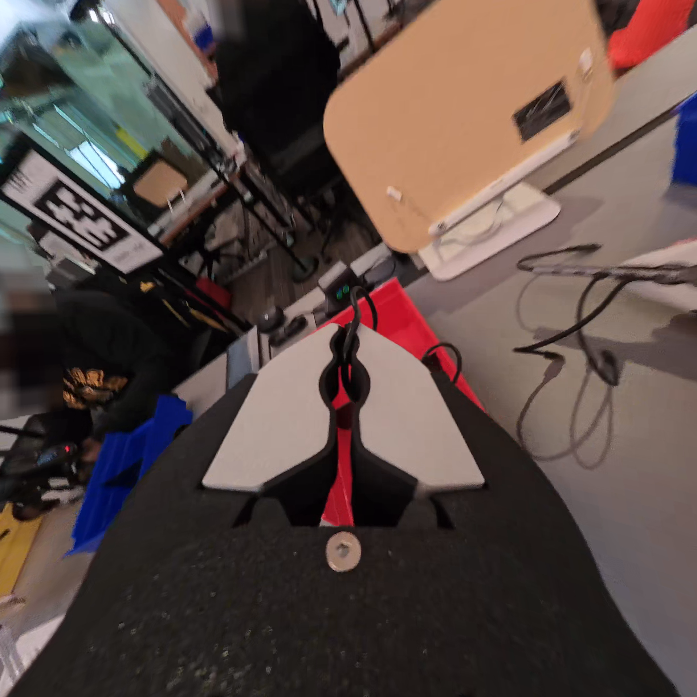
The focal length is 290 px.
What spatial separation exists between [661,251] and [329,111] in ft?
1.349

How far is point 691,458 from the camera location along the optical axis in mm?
276

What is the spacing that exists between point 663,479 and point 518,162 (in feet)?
1.347

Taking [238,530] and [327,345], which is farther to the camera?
[327,345]

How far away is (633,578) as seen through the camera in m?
0.259

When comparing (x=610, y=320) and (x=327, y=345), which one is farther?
(x=610, y=320)

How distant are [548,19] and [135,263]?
0.943 metres

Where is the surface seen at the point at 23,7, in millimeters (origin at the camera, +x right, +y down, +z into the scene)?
(-3487, -3654, 3133)

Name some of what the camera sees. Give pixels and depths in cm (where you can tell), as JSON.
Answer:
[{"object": "red bin", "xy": [403, 313]}, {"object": "white stand", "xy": [529, 210], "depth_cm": 51.8}, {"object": "thin black cable", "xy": [354, 301]}, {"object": "blue bin", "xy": [124, 452], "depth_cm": 77.7}]

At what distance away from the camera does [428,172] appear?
1.366ft

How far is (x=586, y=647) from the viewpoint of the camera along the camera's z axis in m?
0.040

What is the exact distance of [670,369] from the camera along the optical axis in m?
0.316

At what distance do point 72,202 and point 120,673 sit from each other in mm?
912

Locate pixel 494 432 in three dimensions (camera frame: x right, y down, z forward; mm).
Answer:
(38, 21, 75)

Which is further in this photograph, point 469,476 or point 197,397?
point 197,397

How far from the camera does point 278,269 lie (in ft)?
7.997

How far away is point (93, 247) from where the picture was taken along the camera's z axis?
0.759 meters

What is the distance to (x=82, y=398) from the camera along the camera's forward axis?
97.0 centimetres
